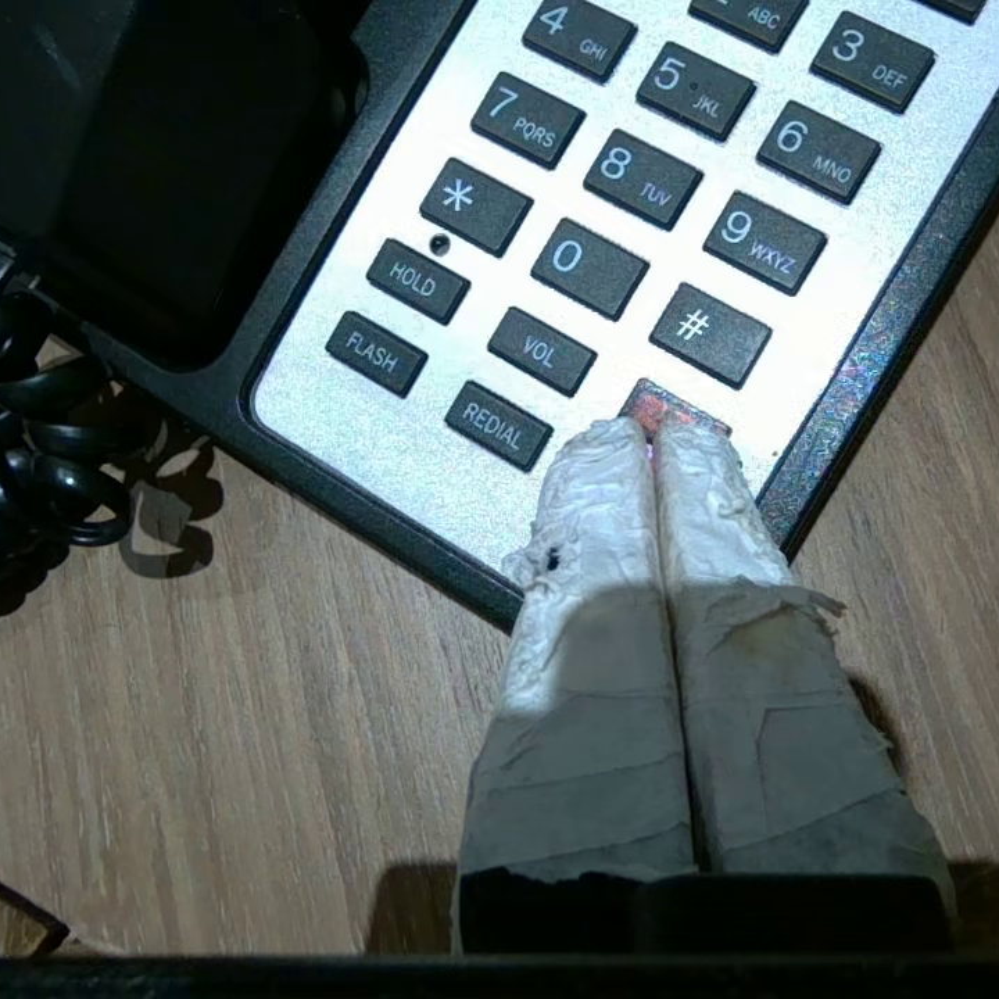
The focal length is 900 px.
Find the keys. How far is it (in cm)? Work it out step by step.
Location: (650, 182)
Endpoints: (597, 157), (686, 202)
Size in the image = √((686 - 597)² + (202 - 157)²) = 100 px
Physical size ≈ 1.5 cm
Depth = focal length · physical size / size in the image = 900 · 1.5 / 100 = 13.5 cm
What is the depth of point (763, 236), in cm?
12.6
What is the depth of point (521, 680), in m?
0.082
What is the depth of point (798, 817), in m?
0.071
